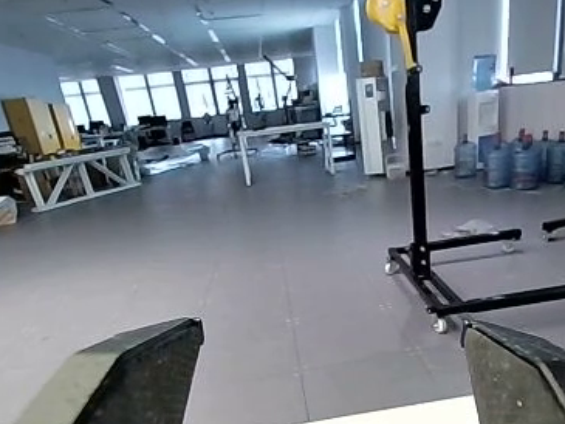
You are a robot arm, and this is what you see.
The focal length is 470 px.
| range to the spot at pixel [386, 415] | 419 millimeters |
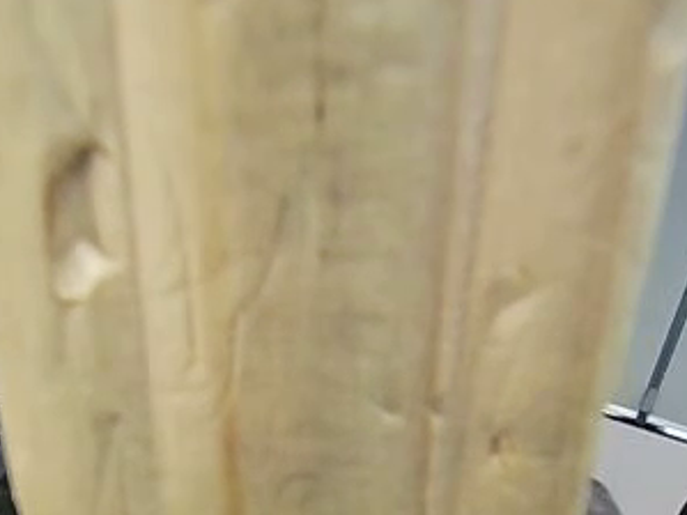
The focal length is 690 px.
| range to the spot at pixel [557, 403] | 55 millimeters |
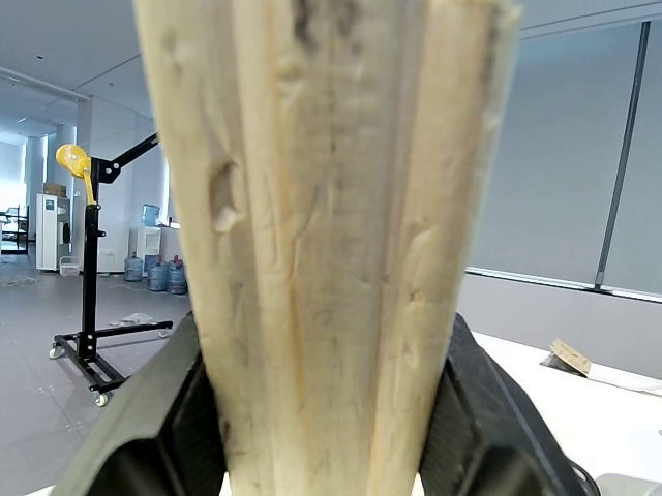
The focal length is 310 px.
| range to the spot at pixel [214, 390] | 63 millimeters |
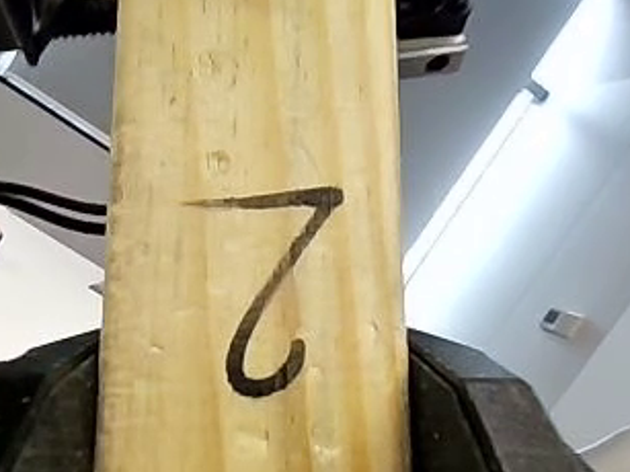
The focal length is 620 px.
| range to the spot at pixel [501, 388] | 74 millimeters |
